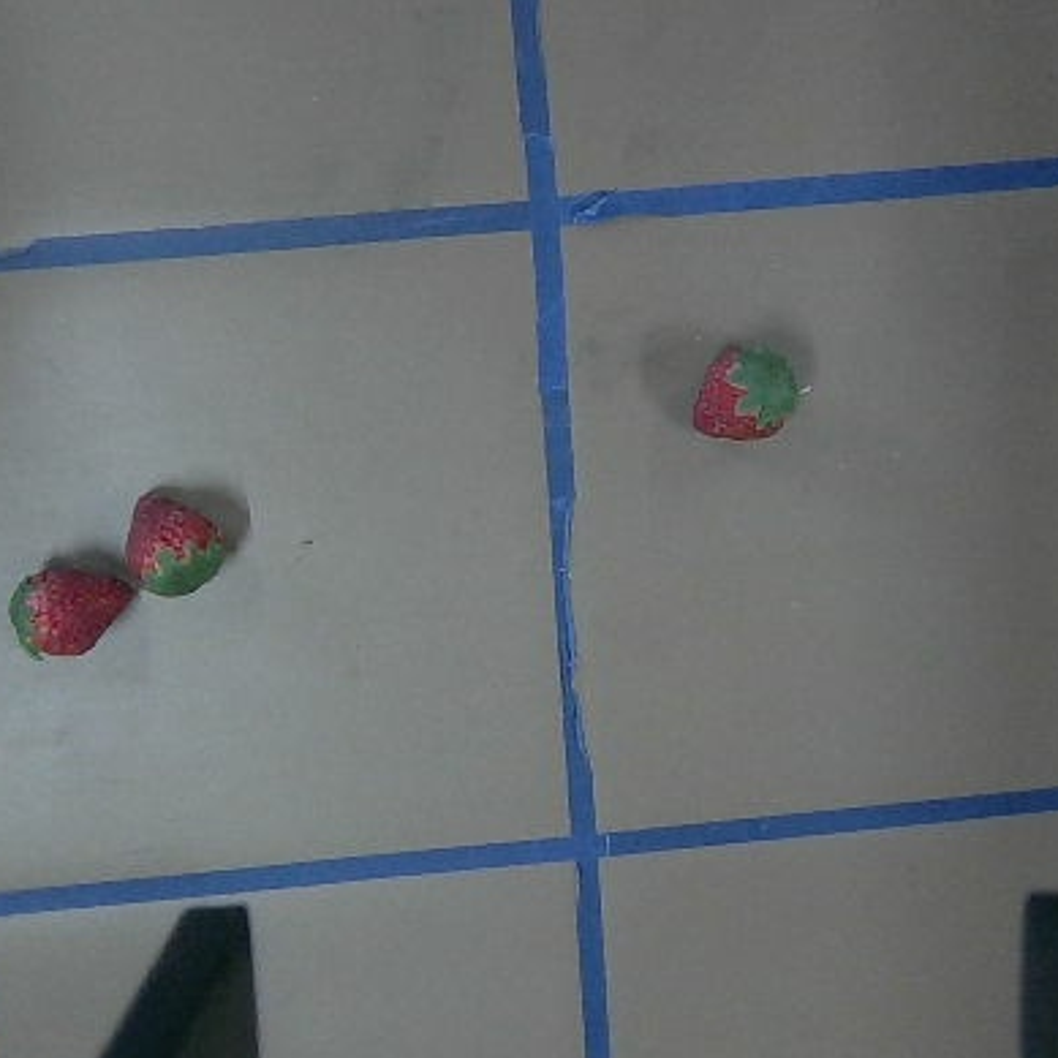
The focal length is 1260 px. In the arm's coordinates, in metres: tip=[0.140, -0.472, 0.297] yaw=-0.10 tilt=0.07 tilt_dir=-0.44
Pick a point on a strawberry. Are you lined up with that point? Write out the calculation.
Strawberry: pixel (61, 607)
Spot straight below the gripper: (524, 531)
Error right in the picture ≈ -0.158 m
Error up in the picture ≈ -0.016 m
Picture right, in the arm's axes = (cos(yaw), sin(yaw)) = (cos(-0.10), sin(-0.10)) = (0.995, -0.100)
Picture up, in the arm's axes = (-sin(yaw), cos(yaw)) = (0.100, 0.995)
Move = error right × picture right + error up × picture up = -0.158 × (0.995, -0.100) + (-0.016) × (0.100, 0.995) = (-0.159, 0.000) m
Goal = tip + move = (0.140, -0.472) + (-0.159, 0.000) = (-0.019, -0.472) m
Distance to move = √((-0.159)² + 0.000²) = 0.159 m
Lined up (within 0.02 m)? 0.159 ≥ 0.02, so no
